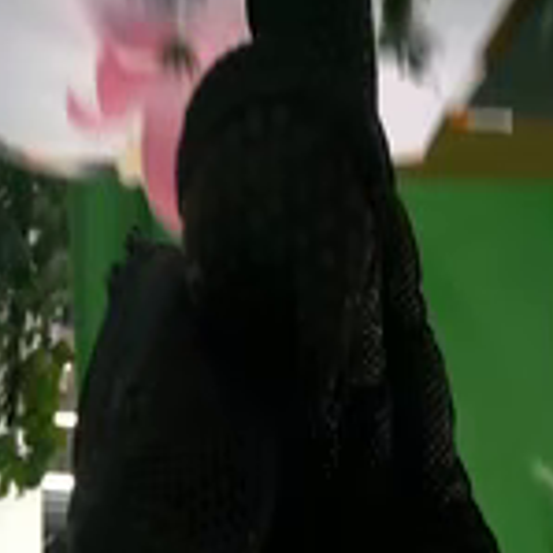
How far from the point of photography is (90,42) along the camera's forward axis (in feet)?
0.565

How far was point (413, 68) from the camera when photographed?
0.175 meters

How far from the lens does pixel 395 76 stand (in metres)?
0.178

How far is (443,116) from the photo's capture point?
0.215 m

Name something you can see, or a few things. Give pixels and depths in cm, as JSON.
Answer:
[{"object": "pink flower", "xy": [128, 68], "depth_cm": 17.1}]

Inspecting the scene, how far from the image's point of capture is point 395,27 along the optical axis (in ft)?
0.491
